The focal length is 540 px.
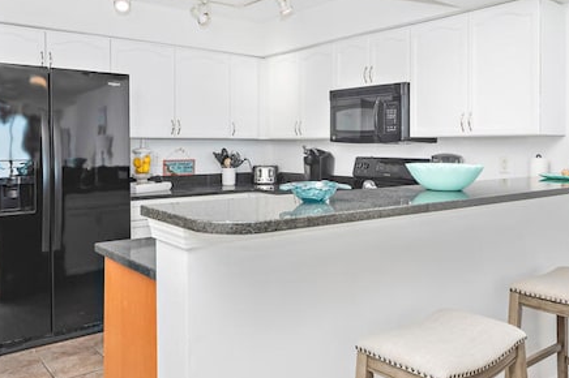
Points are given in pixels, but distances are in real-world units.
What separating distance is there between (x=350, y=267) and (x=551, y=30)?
6.76ft

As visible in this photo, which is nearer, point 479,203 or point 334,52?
point 479,203

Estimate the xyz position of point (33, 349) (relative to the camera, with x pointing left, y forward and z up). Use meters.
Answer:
(1.57, 3.52, -1.01)

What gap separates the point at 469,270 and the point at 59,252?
8.46 ft

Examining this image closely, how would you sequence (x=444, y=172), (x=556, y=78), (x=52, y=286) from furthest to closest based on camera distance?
(x=52, y=286) → (x=556, y=78) → (x=444, y=172)

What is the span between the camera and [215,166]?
5.10m

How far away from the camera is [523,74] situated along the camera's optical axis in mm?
2913

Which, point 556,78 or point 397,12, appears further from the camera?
point 397,12

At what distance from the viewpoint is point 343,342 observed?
1769mm

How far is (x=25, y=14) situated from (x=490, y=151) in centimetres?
325

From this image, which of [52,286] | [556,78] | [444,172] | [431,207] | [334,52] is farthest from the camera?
[334,52]

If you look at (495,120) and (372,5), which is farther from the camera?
(372,5)

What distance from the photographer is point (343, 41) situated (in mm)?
4125

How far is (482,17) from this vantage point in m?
3.11

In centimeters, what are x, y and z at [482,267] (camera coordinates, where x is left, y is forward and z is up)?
(-83, 222, -33)

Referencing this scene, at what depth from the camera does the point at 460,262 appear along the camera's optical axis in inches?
83.2

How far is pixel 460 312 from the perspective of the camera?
1767mm

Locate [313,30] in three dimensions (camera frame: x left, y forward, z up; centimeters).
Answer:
(-24, 430, 129)

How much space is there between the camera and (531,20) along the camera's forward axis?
9.38ft

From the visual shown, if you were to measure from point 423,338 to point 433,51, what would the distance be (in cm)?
240

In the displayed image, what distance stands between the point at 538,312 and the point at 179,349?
5.96 feet

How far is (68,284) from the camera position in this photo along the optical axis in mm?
3588

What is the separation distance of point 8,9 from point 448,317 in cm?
343
